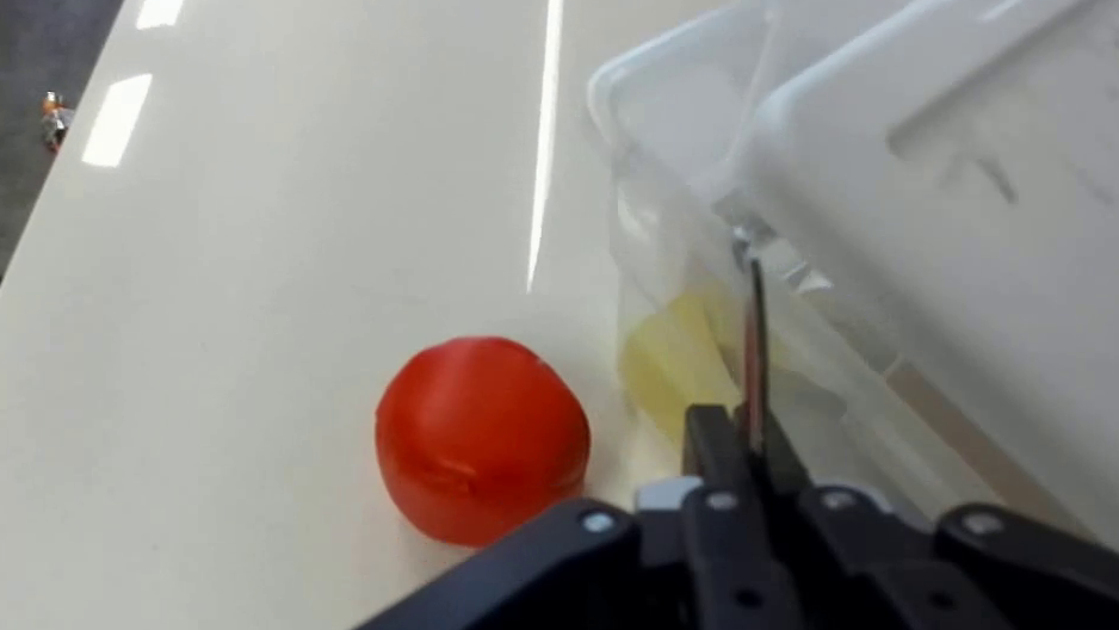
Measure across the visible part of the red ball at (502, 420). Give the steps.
Actual size ≈ 5.4 cm
Edge pixels: (386, 486), (567, 384)
Size in the image = √((567 − 386)² + (486 − 384)²) = 208 px
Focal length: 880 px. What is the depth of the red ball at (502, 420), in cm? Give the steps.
Distance from the camera = focal length × actual size ÷ size in the image = 880 × 5.4 ÷ 208 = 22.8 cm
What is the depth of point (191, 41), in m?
0.33
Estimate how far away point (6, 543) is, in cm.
23.3
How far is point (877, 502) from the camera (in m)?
0.13
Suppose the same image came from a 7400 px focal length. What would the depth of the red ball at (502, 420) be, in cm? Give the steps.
Distance from the camera = focal length × actual size ÷ size in the image = 7400 × 5.4 ÷ 208 = 192.1 cm
